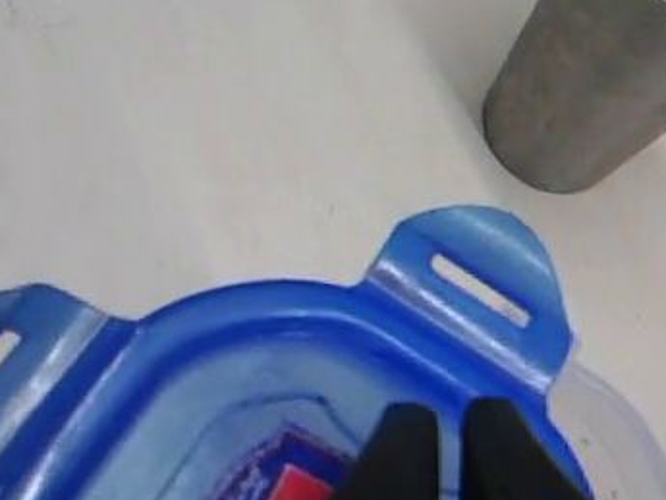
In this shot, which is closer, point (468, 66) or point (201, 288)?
point (201, 288)

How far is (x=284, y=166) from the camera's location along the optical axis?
0.368 m

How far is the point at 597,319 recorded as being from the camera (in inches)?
14.84

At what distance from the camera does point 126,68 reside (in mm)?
367

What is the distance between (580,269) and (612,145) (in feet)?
0.187

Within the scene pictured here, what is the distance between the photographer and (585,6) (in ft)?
1.011

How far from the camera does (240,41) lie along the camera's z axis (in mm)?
387

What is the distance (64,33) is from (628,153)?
0.719ft

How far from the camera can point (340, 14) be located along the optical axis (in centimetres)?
40.8

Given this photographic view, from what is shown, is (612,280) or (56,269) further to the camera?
(612,280)

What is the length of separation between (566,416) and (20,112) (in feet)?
0.743

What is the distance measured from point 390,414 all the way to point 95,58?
0.286 m

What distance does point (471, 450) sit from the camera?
0.100 metres

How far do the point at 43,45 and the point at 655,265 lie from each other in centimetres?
25.9

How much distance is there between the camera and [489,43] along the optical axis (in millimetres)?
424

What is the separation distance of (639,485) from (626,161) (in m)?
0.146

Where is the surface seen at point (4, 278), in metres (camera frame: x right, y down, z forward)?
(-0.105, 0.009, 0.319)

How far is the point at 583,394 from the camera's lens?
36.0 centimetres

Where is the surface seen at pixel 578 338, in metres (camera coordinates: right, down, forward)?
(0.097, 0.035, 0.370)

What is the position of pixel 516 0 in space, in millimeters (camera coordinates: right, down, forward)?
(86, -117, 440)
